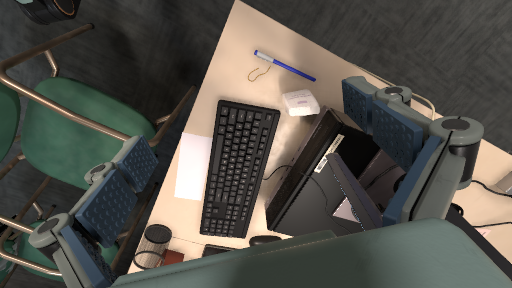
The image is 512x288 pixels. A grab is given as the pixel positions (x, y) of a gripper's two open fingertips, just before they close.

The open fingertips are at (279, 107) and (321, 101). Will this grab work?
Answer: Yes

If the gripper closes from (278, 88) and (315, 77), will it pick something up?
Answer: No

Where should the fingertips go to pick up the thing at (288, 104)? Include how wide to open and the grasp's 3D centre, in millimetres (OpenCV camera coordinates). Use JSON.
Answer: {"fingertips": [[280, 110], [320, 99]], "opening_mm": 84, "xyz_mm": [92, -80, 501]}

